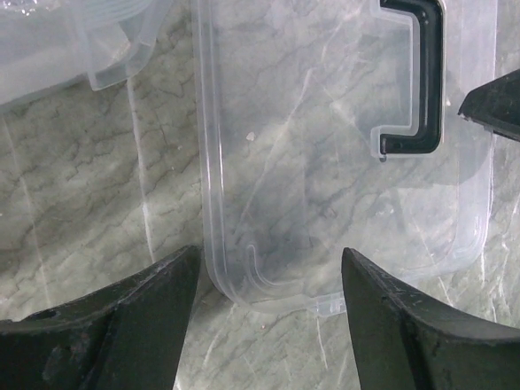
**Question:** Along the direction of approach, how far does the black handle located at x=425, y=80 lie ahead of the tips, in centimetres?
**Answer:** roughly 8.5 cm

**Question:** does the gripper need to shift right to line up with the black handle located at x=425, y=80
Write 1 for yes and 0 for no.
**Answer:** 1

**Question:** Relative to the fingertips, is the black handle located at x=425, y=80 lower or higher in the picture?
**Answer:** higher

